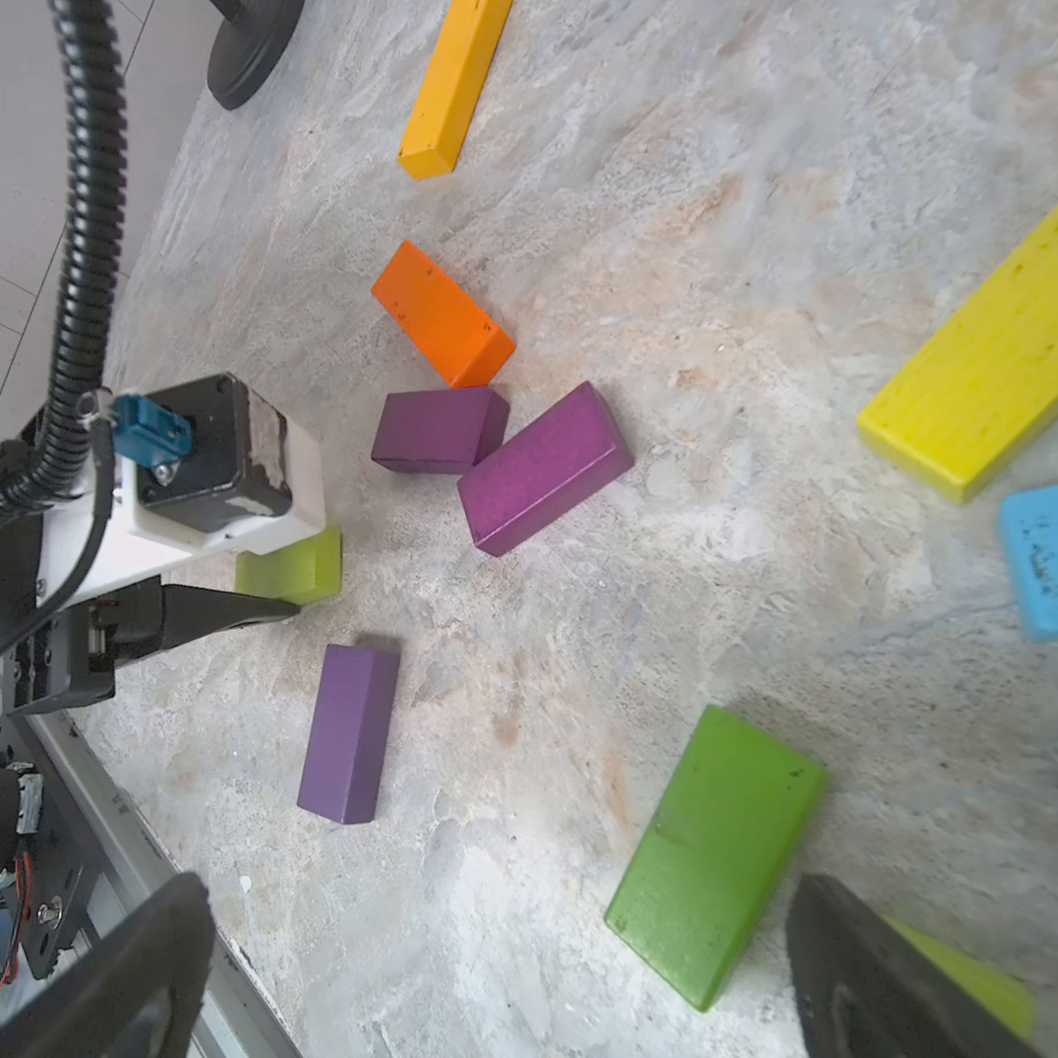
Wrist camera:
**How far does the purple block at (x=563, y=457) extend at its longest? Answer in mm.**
close to 62 millimeters

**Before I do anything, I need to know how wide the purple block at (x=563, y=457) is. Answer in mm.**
32 millimeters or so.

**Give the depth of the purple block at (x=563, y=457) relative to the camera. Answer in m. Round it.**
Its depth is about 0.20 meters.

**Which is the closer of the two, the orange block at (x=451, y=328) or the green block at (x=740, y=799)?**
I'd say the green block.

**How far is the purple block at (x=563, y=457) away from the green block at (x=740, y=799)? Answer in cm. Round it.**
I get 11 centimeters.

